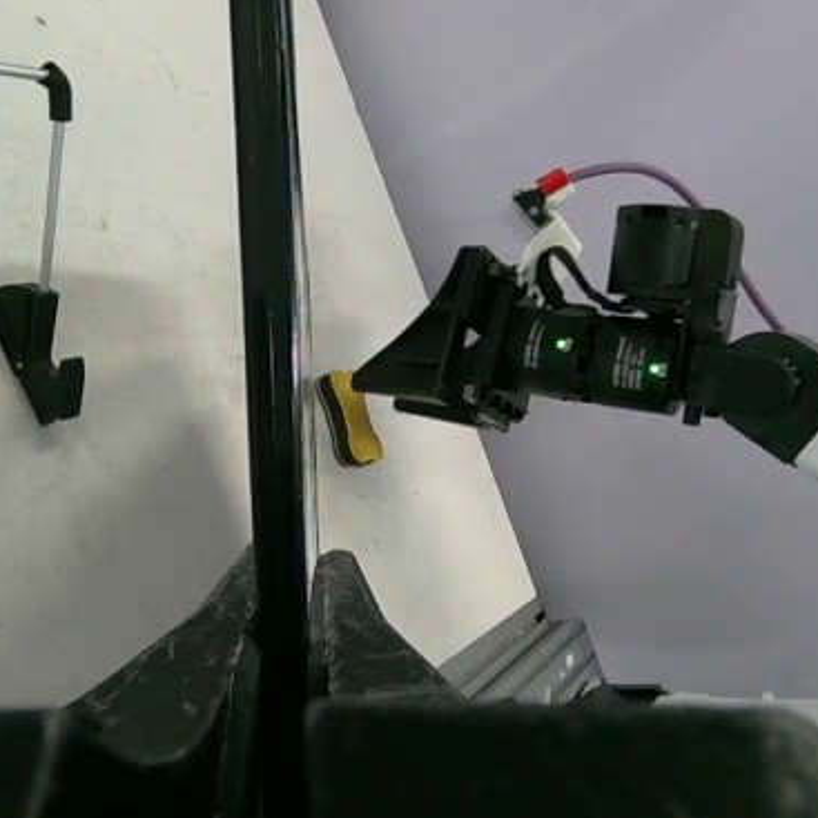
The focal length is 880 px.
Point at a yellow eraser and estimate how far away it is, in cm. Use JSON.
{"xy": [344, 404], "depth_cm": 64.0}
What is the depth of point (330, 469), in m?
0.629
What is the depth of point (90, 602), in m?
0.430
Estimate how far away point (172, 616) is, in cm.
47.0
